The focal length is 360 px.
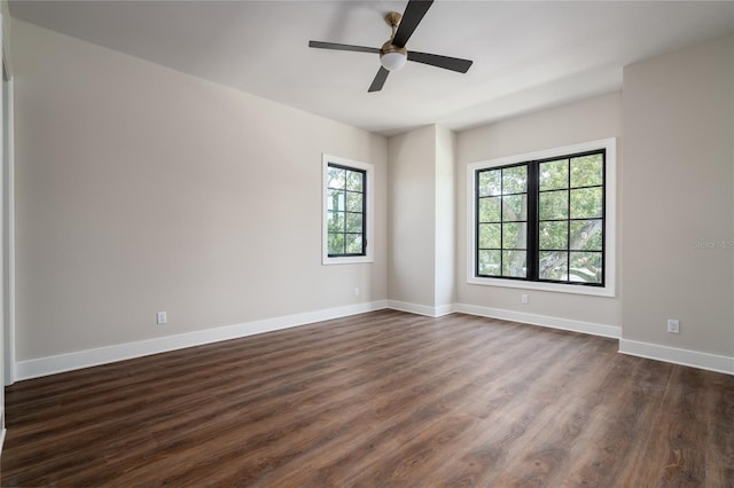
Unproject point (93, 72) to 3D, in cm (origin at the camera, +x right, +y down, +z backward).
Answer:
(-249, -156, -327)

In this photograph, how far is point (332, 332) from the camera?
4.44m

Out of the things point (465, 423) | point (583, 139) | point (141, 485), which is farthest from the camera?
point (583, 139)

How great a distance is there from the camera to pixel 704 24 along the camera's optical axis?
2943 millimetres

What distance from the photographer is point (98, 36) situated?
3.12 m

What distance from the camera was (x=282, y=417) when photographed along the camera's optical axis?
2324 mm

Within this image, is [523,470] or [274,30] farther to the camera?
[274,30]

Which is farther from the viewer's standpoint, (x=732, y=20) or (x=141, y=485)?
(x=732, y=20)

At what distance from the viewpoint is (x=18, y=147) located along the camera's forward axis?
293 centimetres

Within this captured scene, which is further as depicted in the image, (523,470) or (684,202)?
(684,202)

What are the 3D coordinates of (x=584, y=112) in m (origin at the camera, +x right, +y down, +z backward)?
(2.70, -1.63, -4.46)

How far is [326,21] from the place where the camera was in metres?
2.89

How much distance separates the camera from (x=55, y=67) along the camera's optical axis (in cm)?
309

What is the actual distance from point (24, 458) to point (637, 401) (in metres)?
3.75

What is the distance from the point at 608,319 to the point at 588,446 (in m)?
2.80

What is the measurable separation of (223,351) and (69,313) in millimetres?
1346

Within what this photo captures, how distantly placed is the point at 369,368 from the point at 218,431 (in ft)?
4.59

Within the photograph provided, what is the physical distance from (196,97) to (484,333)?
4.25 m

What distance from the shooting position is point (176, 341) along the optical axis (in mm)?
3732

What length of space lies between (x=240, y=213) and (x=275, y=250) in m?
0.65

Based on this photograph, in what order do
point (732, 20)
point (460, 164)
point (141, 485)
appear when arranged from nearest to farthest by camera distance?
point (141, 485) < point (732, 20) < point (460, 164)

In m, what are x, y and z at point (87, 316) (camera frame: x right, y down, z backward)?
(-2.50, 0.65, -3.22)

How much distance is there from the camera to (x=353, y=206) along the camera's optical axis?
5691 mm
